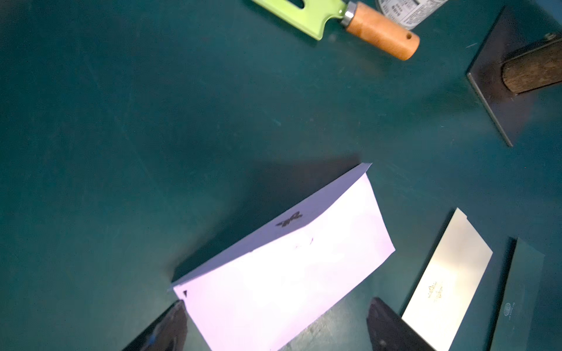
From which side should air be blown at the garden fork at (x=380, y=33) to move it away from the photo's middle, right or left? Left
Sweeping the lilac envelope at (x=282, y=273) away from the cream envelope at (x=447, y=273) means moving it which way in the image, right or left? Left
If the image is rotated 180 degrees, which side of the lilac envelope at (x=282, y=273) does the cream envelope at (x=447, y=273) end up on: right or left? Left
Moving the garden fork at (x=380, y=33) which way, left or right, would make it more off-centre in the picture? Right
